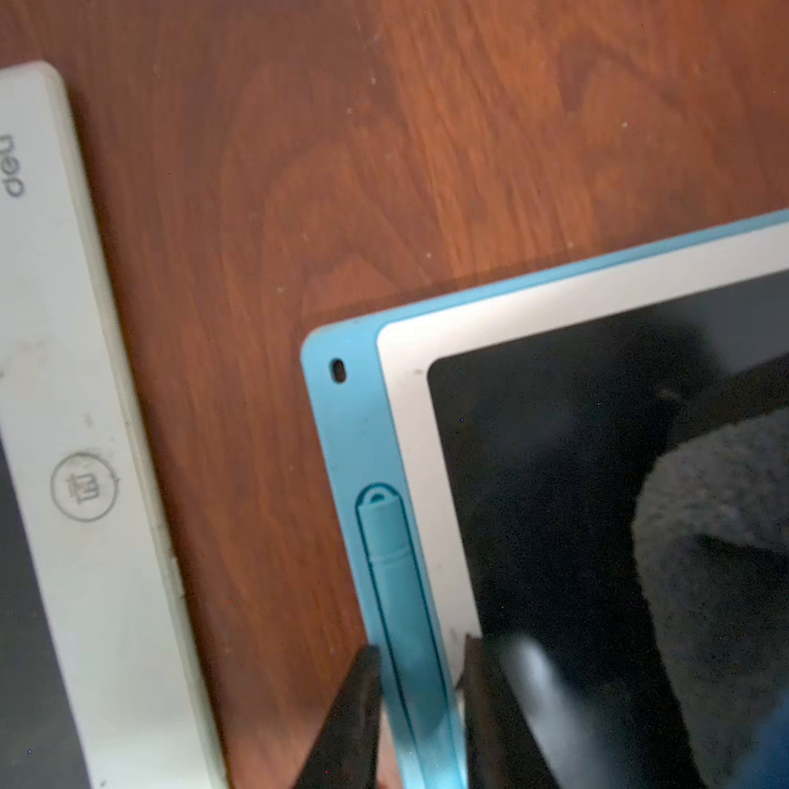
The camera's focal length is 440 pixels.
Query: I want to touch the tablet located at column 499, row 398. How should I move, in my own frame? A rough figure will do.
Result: Approximately 15 millimeters to the right, 47 millimeters up and 22 millimeters forward.
